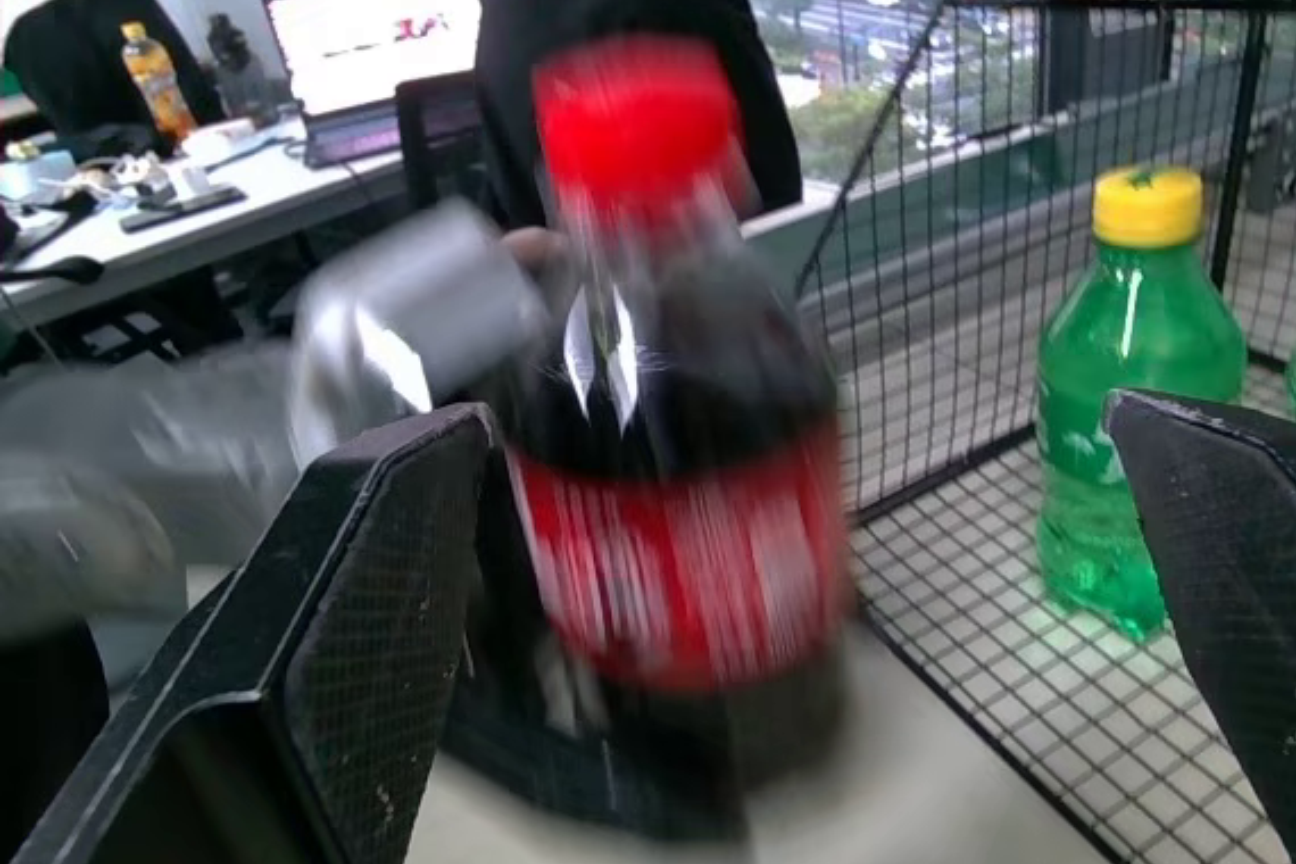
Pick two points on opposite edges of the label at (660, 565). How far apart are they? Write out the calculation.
Actual size ≈ 4.8 cm
Endpoints: (538, 576), (846, 549)
Size in pixels = √((846 − 538)² + (576 − 549)²) = 309 px
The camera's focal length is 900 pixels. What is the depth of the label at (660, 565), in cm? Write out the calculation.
Depth = focal length × actual size / size in pixels = 900 × 4.8 / 309 = 14.0 cm
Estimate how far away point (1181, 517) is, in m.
0.088
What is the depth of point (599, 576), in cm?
13.3
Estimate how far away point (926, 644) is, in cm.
32.4
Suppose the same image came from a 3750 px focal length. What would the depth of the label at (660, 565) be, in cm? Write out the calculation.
Depth = focal length × actual size / size in pixels = 3750 × 4.8 / 309 = 58.3 cm
